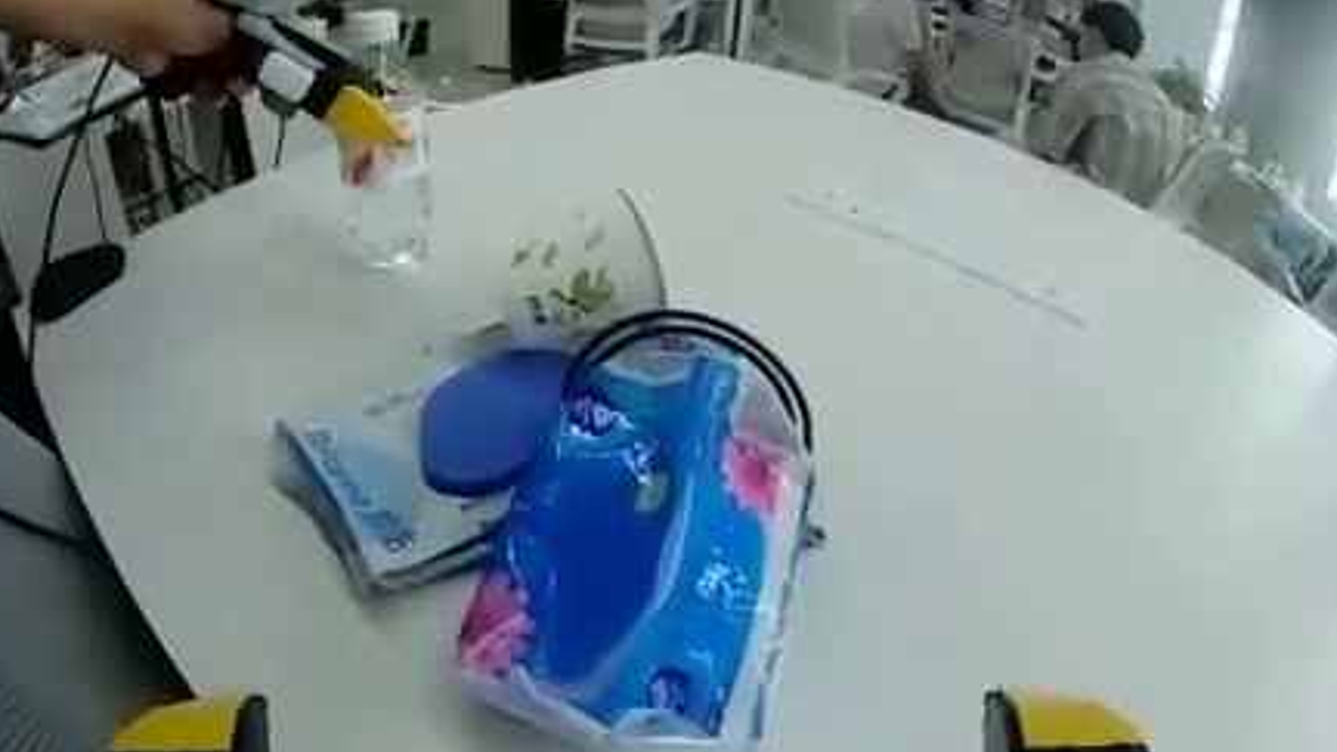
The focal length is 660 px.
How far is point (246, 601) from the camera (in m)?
0.233
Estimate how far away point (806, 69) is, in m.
2.350
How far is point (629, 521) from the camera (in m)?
0.222
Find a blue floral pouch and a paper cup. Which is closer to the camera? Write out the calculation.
Blue floral pouch: at (626, 614), depth ≈ 19.6 cm
Paper cup: at (586, 273), depth ≈ 31.1 cm
Comparison: 19.6 < 31.1
Closer to the camera: blue floral pouch
